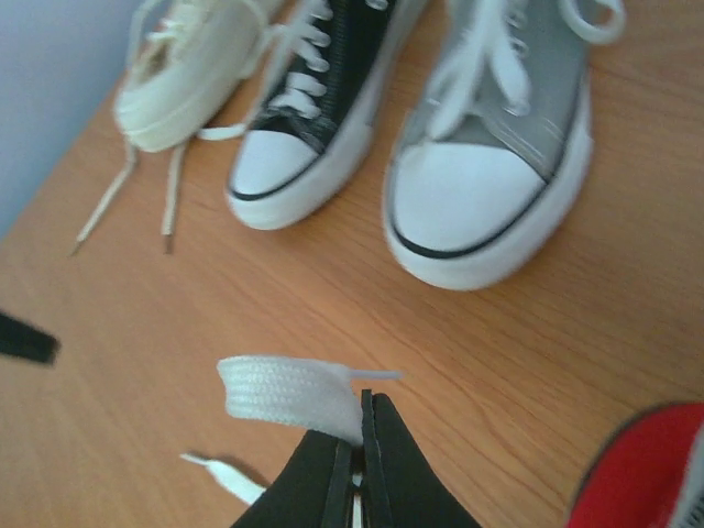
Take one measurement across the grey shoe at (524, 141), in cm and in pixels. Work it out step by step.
Real size ≈ 8.2 cm
Edge pixels: (414, 113), (589, 158)
Size in pixels = √((589 - 414)² + (158 - 113)²) = 181 px
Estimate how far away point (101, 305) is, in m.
0.357
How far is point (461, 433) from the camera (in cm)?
18.4
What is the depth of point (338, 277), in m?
0.247
